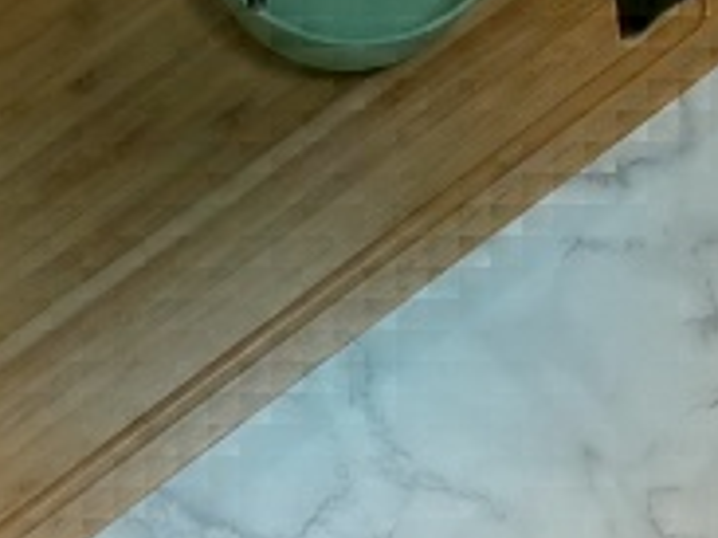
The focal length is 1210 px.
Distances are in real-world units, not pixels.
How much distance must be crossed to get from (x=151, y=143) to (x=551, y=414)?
18.5 cm

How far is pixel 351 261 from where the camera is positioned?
0.46 metres

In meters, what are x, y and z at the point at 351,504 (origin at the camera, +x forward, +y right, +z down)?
(0.466, -0.003, 0.089)

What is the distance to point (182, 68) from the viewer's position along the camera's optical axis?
1.506ft

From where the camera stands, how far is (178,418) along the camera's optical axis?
1.462 feet

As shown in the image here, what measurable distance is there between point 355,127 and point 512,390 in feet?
0.39

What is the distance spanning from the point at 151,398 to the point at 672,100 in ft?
0.77

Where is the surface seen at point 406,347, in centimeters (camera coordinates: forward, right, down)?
(47.4, 1.8, 3.0)

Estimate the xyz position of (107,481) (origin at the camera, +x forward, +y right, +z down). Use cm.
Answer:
(44.0, -9.2, 7.8)

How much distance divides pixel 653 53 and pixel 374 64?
0.12 metres

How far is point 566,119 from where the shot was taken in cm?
47.8

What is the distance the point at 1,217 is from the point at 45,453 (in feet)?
0.29

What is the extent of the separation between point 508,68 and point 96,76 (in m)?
0.16

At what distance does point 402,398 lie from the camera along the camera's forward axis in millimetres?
472

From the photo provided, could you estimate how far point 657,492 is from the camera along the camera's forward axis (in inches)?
18.91

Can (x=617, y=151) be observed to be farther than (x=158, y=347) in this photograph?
Yes

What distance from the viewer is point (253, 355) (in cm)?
45.1

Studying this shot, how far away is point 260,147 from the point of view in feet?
1.51

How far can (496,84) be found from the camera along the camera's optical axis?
47.4cm
